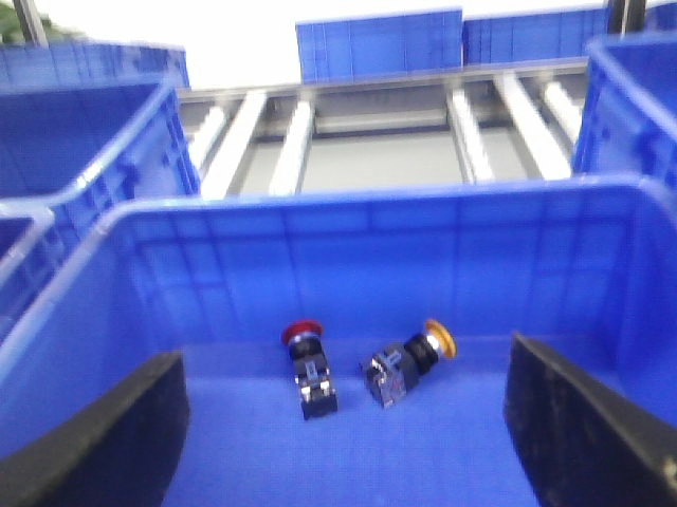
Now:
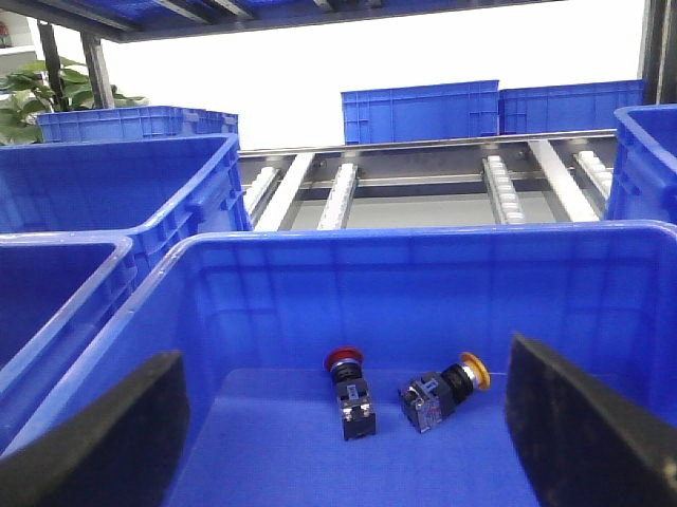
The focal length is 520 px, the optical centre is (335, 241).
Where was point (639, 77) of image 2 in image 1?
[606, 6]
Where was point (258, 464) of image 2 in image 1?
[212, 451]
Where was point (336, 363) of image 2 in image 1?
[294, 338]
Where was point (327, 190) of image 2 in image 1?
[283, 138]
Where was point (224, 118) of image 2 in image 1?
[170, 55]
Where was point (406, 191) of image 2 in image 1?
[367, 135]
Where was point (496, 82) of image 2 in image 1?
[460, 13]
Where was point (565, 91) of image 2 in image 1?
[530, 20]
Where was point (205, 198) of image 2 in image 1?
[142, 155]
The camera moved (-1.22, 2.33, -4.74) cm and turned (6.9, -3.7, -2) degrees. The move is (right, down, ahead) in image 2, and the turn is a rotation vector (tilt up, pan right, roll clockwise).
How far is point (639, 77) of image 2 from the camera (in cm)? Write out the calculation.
Match in image 1: (606, 6)
Lens distortion: small
With the camera's turn undone = (606, 6) rotated by (-6.9, 3.7, 2) degrees = (644, 81)
Shift in x = 644 - 639 = 5 px, too small to triangulate
Depth ≈ 166.6 cm
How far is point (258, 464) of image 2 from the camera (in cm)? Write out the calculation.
Match in image 1: (212, 451)
Lens distortion: small
With the camera's turn undone = (212, 451) rotated by (-6.9, 3.7, 2) degrees = (232, 520)
Shift in y = 520 - 464 = 56 px
Pixels from centre = 520 - 241 = 279 px
Depth = (focal length × move down - pixels from centre × move ahead) / shift = (520 × 2.33 - 279 × (-4.74)) / 56 = (1211.6 - (-1322.46)) / 56 = 2534.06 / 56 = 45.3 cm
